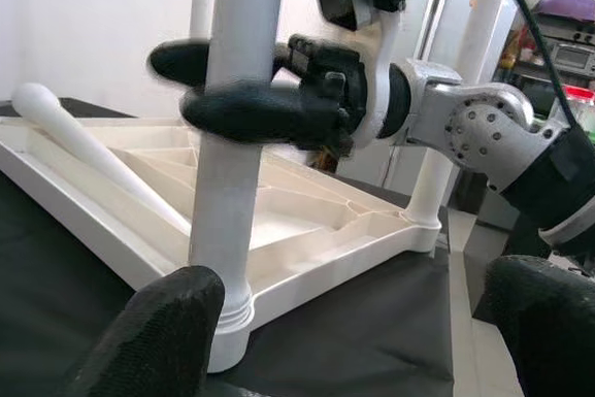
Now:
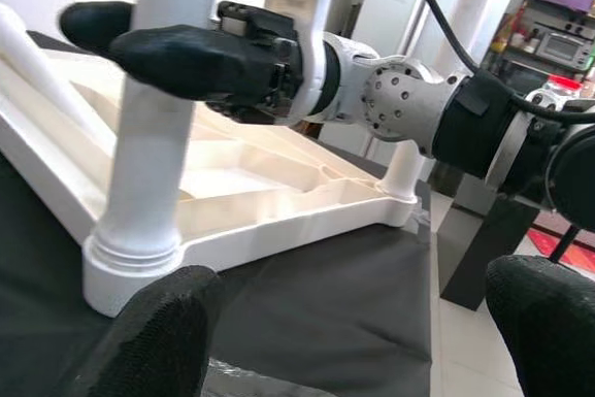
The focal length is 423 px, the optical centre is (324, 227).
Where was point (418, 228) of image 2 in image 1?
[435, 252]
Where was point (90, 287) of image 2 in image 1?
hidden
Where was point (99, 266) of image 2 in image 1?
hidden
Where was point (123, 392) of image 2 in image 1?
on the gripper
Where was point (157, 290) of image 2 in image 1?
on the gripper
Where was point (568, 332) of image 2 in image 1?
on the gripper
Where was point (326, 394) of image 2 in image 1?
out of view
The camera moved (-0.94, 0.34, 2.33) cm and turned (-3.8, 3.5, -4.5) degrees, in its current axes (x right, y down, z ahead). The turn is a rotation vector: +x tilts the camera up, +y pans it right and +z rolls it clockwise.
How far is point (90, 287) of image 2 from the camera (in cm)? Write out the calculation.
In image 1: hidden, so can't triangulate
Depth by eye ≈ 25.2 cm
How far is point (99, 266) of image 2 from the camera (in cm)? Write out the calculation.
In image 1: hidden, so can't triangulate
Depth by eye ≈ 24.4 cm
